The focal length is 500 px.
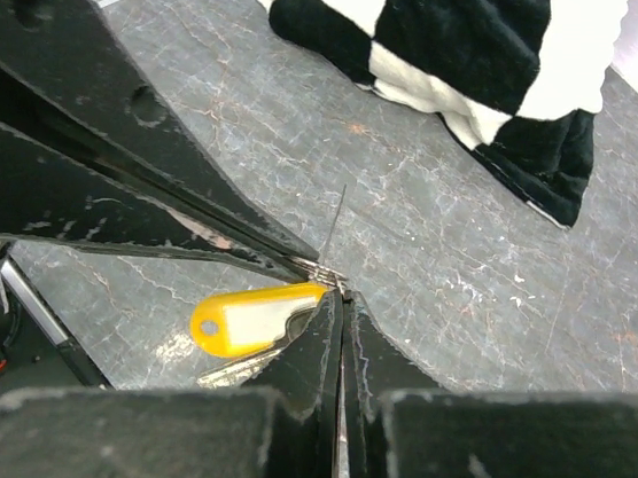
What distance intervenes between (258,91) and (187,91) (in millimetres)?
71

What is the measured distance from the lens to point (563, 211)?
52.0 centimetres

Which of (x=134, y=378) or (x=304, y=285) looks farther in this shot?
(x=134, y=378)

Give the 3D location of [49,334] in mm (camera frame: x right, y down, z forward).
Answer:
(-211, 75, 401)

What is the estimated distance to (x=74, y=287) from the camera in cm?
41.9

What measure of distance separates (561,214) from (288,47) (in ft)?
1.15

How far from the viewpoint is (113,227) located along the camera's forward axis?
113 millimetres

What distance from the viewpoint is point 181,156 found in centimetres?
12.0

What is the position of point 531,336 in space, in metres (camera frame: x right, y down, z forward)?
(0.210, 0.096, 0.475)

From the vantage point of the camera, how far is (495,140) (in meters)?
0.51

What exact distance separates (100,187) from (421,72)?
1.377 feet

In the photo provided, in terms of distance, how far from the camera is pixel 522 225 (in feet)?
1.71

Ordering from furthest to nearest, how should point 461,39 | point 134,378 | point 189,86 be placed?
1. point 189,86
2. point 461,39
3. point 134,378

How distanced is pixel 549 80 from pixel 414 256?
0.21m

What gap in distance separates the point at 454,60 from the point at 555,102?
0.374 ft

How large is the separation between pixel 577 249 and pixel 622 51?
0.32 meters

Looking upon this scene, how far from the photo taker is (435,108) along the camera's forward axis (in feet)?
1.76

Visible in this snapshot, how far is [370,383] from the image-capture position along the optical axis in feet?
0.26

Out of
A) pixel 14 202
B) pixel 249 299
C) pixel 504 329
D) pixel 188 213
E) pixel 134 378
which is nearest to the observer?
pixel 14 202

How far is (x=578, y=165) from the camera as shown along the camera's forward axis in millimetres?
533

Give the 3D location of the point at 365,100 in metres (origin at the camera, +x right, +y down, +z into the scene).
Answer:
(0.052, -0.153, 0.546)

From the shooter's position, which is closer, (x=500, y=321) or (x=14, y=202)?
(x=14, y=202)

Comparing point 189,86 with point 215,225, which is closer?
point 215,225
